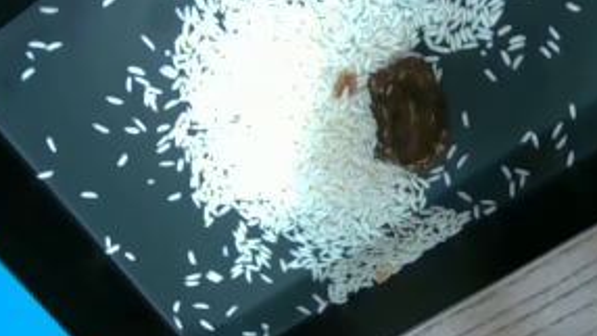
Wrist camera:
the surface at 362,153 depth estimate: 27.5 cm
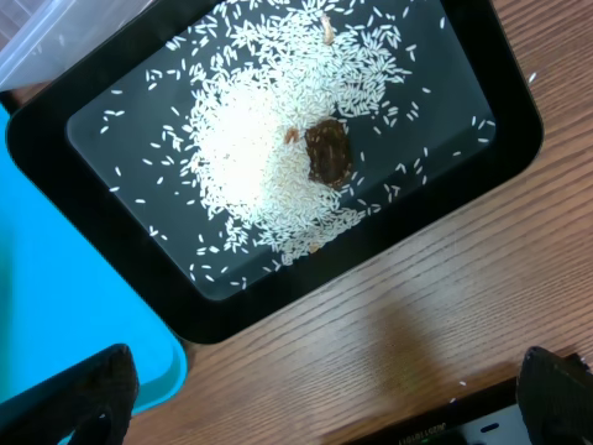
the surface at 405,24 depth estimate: 23.9 cm
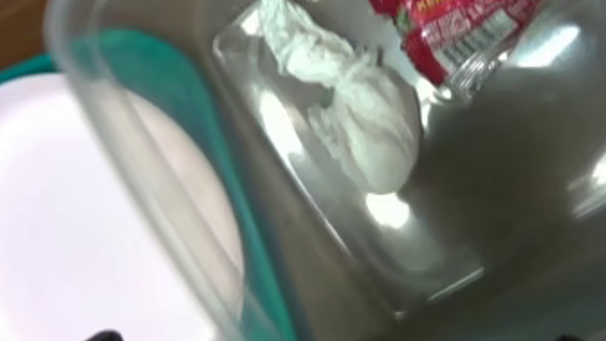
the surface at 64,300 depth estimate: 30.5 cm
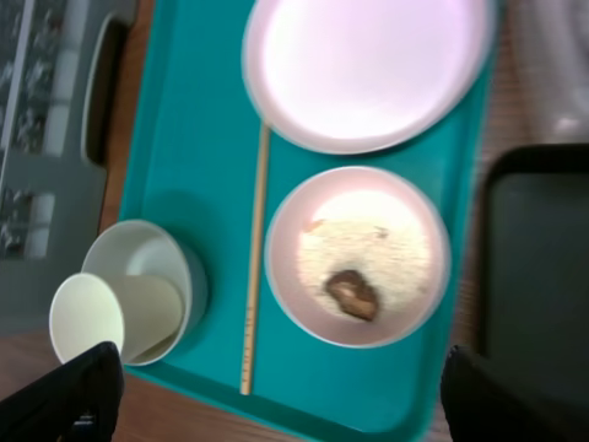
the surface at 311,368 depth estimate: 31.9 cm
